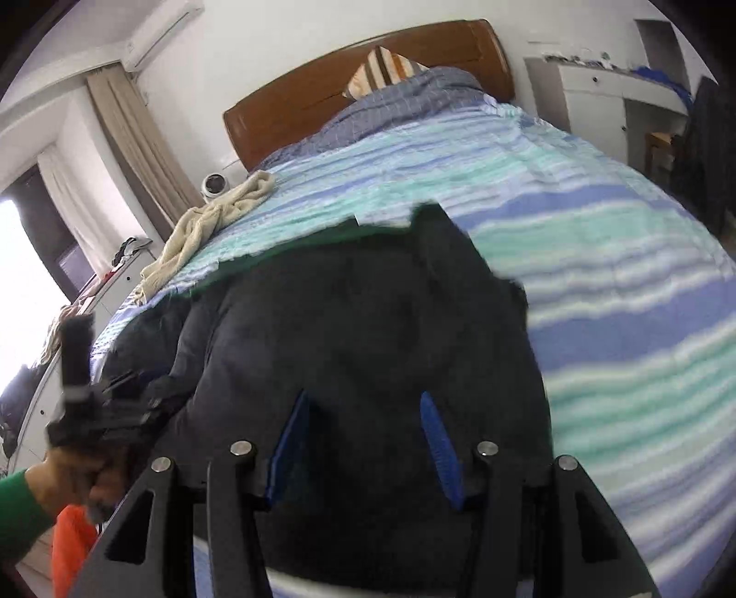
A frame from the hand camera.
- What's the z-distance of point (x=288, y=201) from the camera?
- 67.6 centimeters
- In this picture, how far from the camera is the wooden headboard at (x=322, y=90)? (Use n/a if it's out of view.)
- 116.8 centimeters
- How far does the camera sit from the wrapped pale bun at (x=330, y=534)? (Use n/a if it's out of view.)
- n/a
